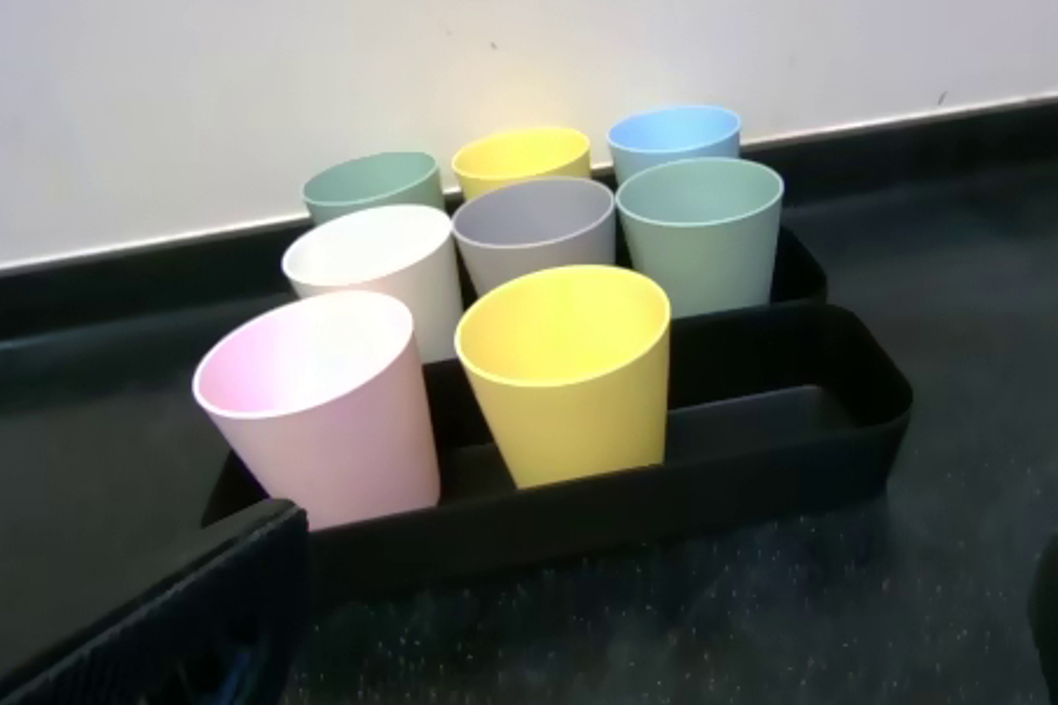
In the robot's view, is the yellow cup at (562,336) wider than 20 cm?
No
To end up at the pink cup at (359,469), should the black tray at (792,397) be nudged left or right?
Left
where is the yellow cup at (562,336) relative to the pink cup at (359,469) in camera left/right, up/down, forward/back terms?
6.8 cm to the right / 4.7 cm up / 5.2 cm forward
